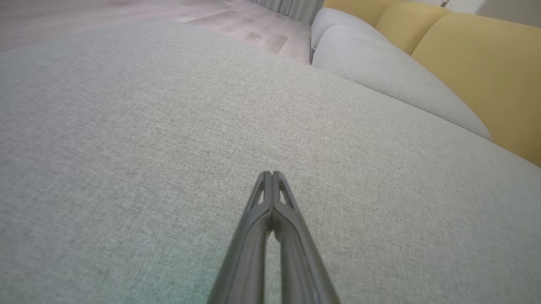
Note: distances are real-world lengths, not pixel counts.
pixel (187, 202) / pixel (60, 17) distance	62.8 in.
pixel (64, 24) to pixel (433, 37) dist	80.6 in.
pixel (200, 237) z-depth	4.8 in.
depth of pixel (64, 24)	38.3 in.
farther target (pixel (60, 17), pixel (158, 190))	Pixel (60, 17).
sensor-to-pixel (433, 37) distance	47.6 in.
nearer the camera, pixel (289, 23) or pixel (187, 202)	Pixel (187, 202).
